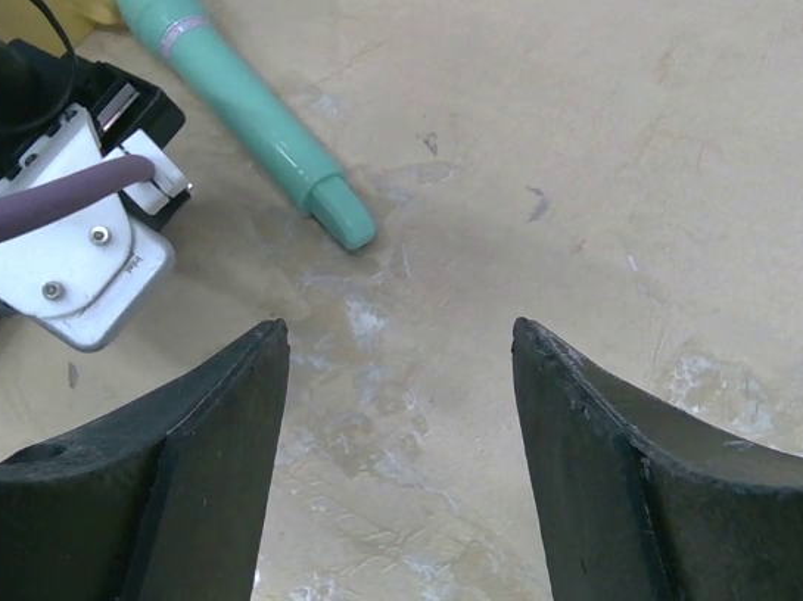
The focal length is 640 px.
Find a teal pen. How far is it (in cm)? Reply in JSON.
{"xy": [162, 8], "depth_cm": 37.5}
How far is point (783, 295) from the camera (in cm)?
29.9
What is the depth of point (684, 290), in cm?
30.8
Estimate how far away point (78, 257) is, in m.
0.186
